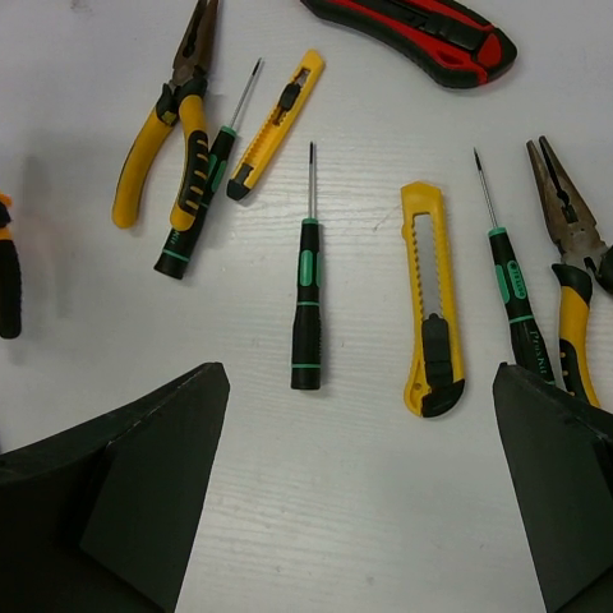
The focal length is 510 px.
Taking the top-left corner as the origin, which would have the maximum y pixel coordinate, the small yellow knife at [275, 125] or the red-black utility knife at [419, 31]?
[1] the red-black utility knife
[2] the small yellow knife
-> [2] the small yellow knife
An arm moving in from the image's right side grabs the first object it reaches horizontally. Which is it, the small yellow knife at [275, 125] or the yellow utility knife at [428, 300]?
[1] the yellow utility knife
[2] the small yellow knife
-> [1] the yellow utility knife
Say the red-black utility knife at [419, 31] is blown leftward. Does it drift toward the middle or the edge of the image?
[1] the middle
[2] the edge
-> [1] the middle
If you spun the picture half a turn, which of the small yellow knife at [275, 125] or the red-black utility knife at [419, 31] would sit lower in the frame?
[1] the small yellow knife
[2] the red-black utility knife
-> [2] the red-black utility knife
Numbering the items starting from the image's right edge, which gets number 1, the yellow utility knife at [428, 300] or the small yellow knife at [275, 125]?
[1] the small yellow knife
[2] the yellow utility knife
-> [2] the yellow utility knife
